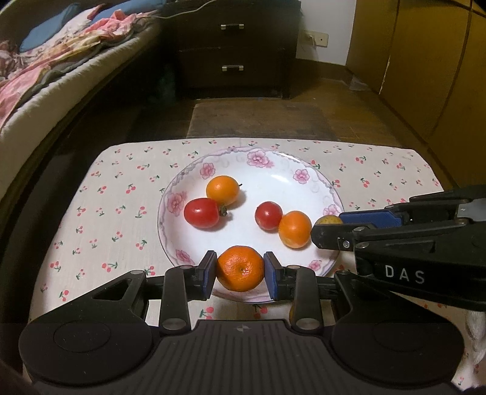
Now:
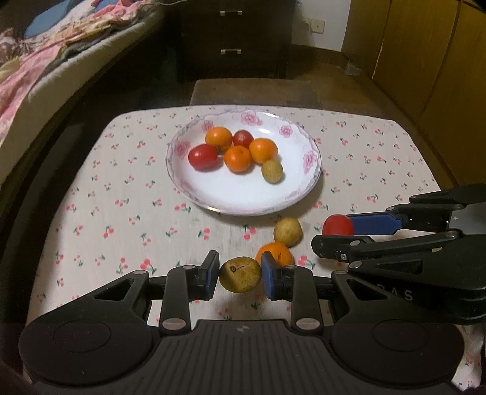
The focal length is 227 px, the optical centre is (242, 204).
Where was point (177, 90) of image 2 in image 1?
[176, 110]
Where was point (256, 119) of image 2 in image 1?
[265, 160]
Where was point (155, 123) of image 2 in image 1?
[147, 161]
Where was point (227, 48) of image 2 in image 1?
[228, 65]
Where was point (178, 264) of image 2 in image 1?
hidden
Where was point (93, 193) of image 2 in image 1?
[78, 250]
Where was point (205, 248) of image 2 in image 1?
hidden
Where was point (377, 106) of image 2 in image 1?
[384, 124]
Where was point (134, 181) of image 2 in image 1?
[122, 239]
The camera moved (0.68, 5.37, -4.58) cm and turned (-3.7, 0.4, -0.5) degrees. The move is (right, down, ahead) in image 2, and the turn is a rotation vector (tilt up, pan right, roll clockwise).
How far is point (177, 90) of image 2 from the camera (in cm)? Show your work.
Match in image 1: (176, 110)
Lens distortion: too large to triangulate
Depth ≈ 92.1 cm
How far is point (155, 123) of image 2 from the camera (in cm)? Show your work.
Match in image 1: (147, 161)
Lens distortion: too large to triangulate
Depth ≈ 35.1 cm
